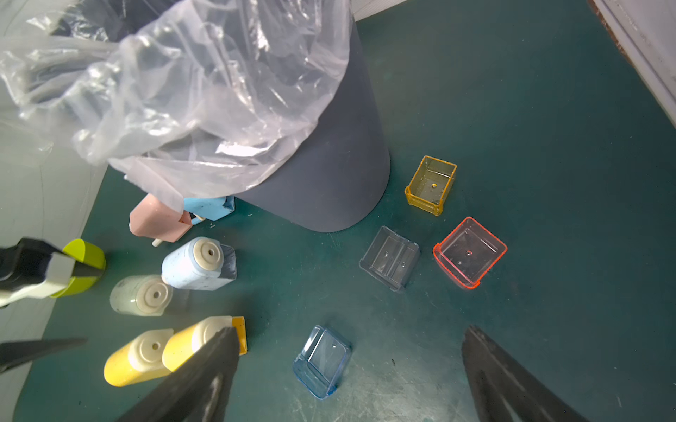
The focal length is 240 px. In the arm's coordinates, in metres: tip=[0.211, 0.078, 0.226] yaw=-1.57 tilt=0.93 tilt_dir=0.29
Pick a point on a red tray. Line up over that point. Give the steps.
Red tray: at (469, 252)
Spot straight below the gripper: (412, 325)
Gap right in the picture ≈ 0.074 m
Gap up in the picture ≈ 0.075 m
Picture right, in the arm's axes = (cos(yaw), sin(yaw)) = (cos(-1.57), sin(-1.57)) = (0.001, -1.000)
Picture up, in the arm's axes = (-sin(yaw), cos(yaw)) = (1.000, 0.001)
Move = gap right × picture right + gap up × picture up = 0.074 × (0.001, -1.000) + 0.075 × (1.000, 0.001) = (0.075, -0.074) m
Target = tip + move = (0.211, 0.078) + (0.075, -0.074) = (0.286, 0.004) m
Length of the move = √(0.075² + (-0.074)²) = 0.105 m
Lined up already (within 0.02 m)? 0.105 ≥ 0.02, so no
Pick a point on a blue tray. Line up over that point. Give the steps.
Blue tray: at (321, 359)
Spot straight below the gripper: (412, 325)
Gap right in the picture ≈ -0.117 m
Gap up in the picture ≈ -0.040 m
Picture right, in the arm's axes = (cos(yaw), sin(yaw)) = (cos(-1.57), sin(-1.57)) = (0.001, -1.000)
Picture up, in the arm's axes = (-sin(yaw), cos(yaw)) = (1.000, 0.001)
Move = gap right × picture right + gap up × picture up = -0.117 × (0.001, -1.000) + (-0.040) × (1.000, 0.001) = (-0.040, 0.117) m
Target = tip + move = (0.211, 0.078) + (-0.040, 0.117) = (0.171, 0.195) m
Length of the move = √((-0.040)² + 0.117²) = 0.124 m
Lined up already (within 0.02 m)? 0.124 ≥ 0.02, so no
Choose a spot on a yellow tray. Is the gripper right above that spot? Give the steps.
Yellow tray: at (431, 184)
Spot straight below the gripper: (412, 325)
Gap right in the picture ≈ 0.042 m
Gap up in the picture ≈ 0.162 m
Picture right, in the arm's axes = (cos(yaw), sin(yaw)) = (cos(-1.57), sin(-1.57)) = (0.001, -1.000)
Picture up, in the arm's axes = (-sin(yaw), cos(yaw)) = (1.000, 0.001)
Move = gap right × picture right + gap up × picture up = 0.042 × (0.001, -1.000) + 0.162 × (1.000, 0.001) = (0.162, -0.042) m
Target = tip + move = (0.211, 0.078) + (0.162, -0.042) = (0.373, 0.036) m
Length of the move = √(0.162² + (-0.042)²) = 0.167 m
Lined up (within 0.02 m)? 0.167 ≥ 0.02, so no
